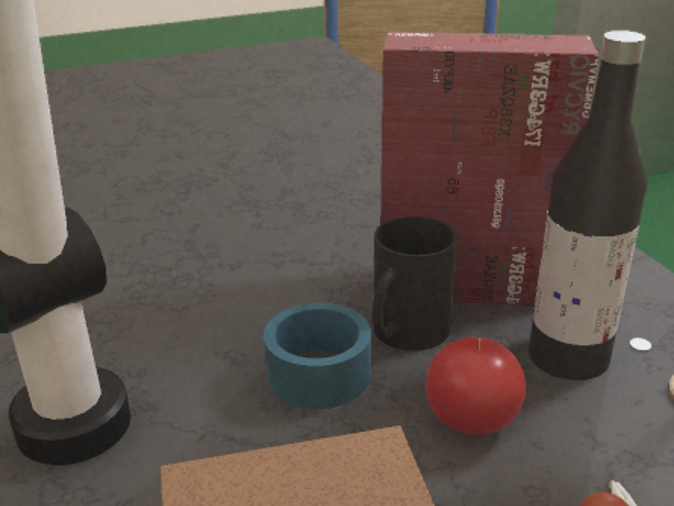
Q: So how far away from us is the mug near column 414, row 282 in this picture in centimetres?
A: about 73.5cm
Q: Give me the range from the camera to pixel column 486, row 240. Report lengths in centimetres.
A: about 80.4cm
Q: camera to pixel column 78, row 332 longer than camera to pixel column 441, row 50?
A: nope
